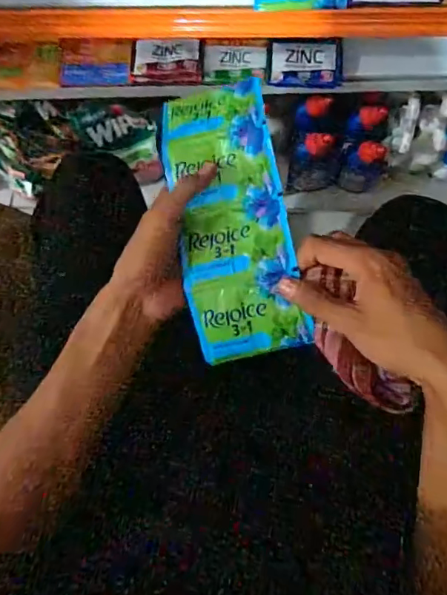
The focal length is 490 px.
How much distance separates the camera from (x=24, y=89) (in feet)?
2.179

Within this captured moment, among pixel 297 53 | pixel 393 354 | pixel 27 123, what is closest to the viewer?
pixel 393 354

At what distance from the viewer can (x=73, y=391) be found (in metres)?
0.399

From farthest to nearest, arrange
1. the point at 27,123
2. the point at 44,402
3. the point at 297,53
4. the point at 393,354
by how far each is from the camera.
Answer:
the point at 27,123
the point at 297,53
the point at 44,402
the point at 393,354

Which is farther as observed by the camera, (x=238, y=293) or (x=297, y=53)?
(x=297, y=53)

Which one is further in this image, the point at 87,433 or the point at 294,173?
the point at 294,173

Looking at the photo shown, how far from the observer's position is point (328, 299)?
36.8cm

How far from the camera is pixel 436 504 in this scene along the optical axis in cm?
38.1

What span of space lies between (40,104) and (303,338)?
64.1cm

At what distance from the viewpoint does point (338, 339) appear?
37.2 centimetres

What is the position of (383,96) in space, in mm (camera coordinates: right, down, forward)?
(257, -323, 715)

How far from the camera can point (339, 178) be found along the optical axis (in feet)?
2.683

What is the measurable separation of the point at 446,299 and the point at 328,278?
0.961ft

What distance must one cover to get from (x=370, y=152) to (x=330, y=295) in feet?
1.641

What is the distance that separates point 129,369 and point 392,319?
0.674 ft

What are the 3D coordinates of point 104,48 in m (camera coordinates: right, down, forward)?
(-0.161, -0.340, 0.614)

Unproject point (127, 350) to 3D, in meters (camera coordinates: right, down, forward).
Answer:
(-0.074, 0.036, 0.400)

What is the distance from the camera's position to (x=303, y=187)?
85.0 cm

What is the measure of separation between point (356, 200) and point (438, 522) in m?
0.570

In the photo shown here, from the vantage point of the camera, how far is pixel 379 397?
36.4 cm

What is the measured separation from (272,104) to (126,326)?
0.515 m

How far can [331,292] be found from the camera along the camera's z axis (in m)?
0.366

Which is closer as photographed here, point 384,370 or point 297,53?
point 384,370
